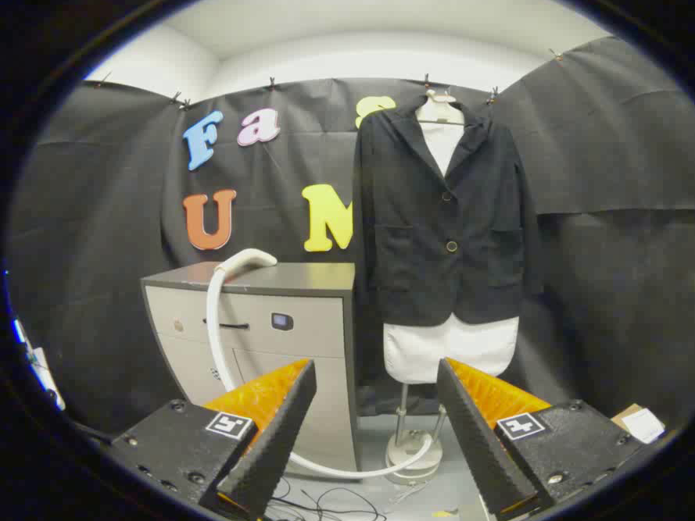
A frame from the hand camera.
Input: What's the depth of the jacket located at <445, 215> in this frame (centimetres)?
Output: roughly 51.2cm
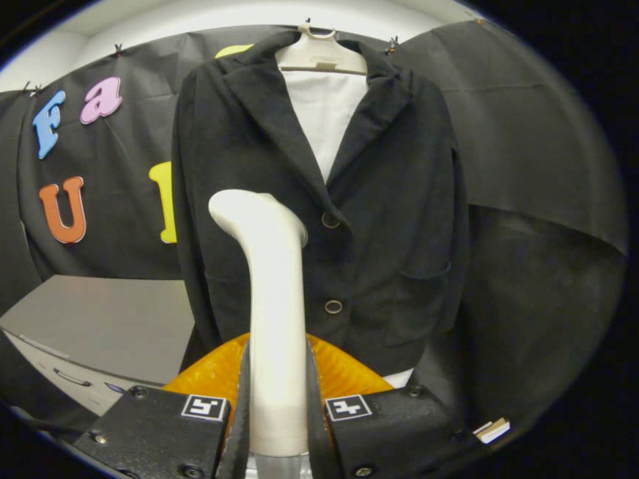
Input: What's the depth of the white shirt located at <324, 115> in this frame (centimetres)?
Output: roughly 25.5cm
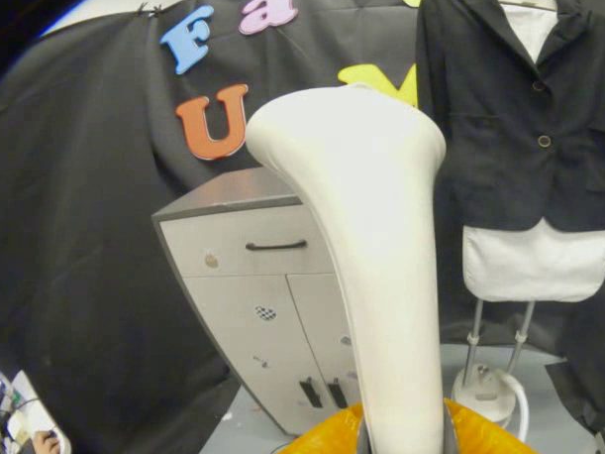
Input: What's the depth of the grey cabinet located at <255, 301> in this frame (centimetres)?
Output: roughly 61.5cm
